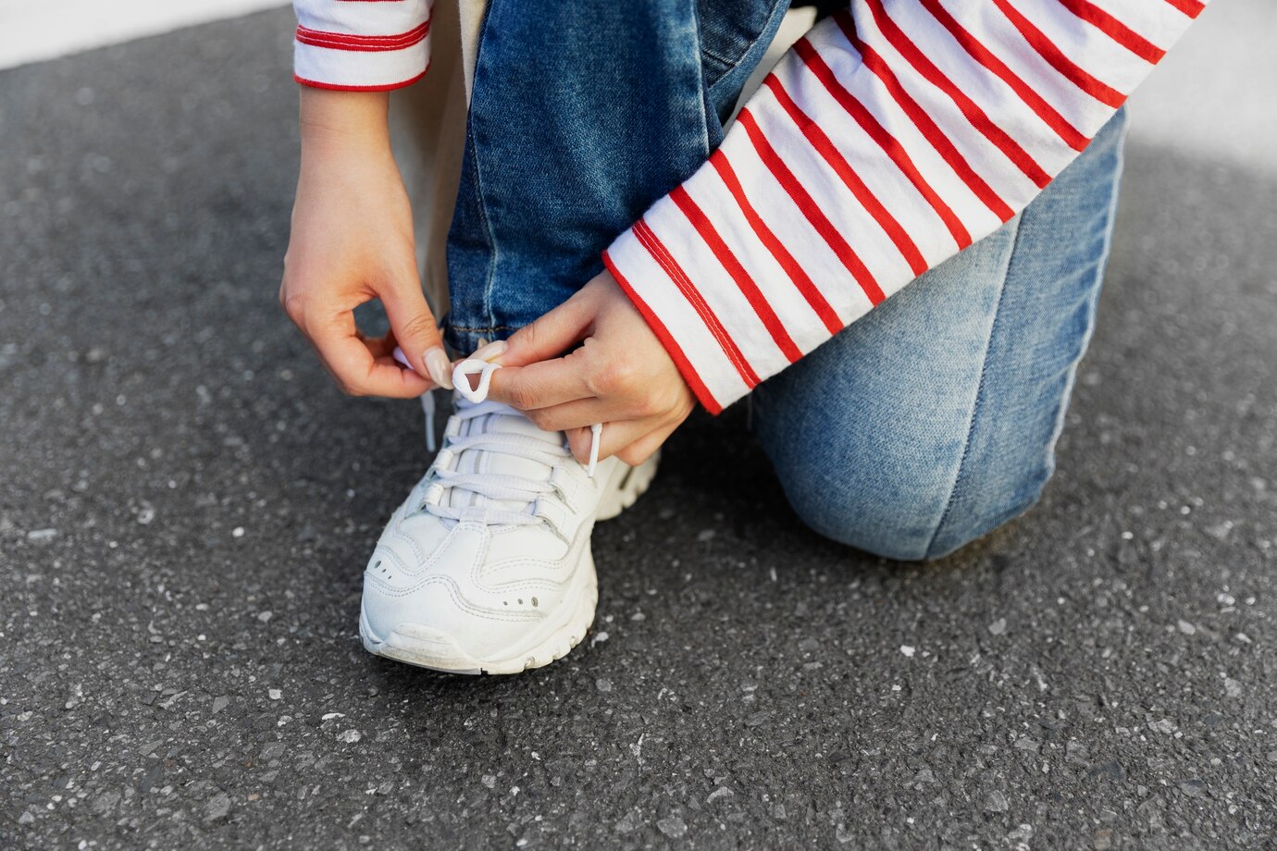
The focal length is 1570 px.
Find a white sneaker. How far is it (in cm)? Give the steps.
Pixel: (491, 548)
Endpoints: (405, 661), (597, 437)
Apparent size = sqrt((597 - 405)^2 + (661 - 437)^2) = 295 px
True size ≈ 13.5 cm
Depth = focal length * true size / apparent size = 1570 * 13.5 / 295 = 71.8 cm
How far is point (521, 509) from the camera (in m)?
0.72
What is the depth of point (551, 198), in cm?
68.8
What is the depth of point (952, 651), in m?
0.74
